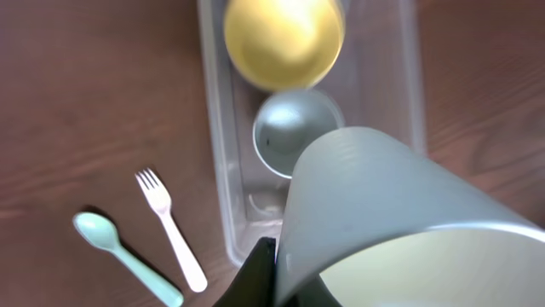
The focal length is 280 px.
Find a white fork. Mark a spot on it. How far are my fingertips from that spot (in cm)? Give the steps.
Where the fingertips would meet: at (271, 252), depth ≈ 9.5 cm
White fork: at (156, 193), depth ≈ 33.0 cm
Forward = object depth - fingertip depth = 33.0 - 9.5 = 23.5 cm
Right of the fingertips ≈ -14.0 cm
Down from the fingertips ≈ 1.3 cm
Total distance = √(forward² + right² + down²) = √(23.5² + (-14.0)² + 1.3²) = 27.4 cm
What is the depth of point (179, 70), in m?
0.33
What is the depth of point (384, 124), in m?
0.35
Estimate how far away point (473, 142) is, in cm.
35.7
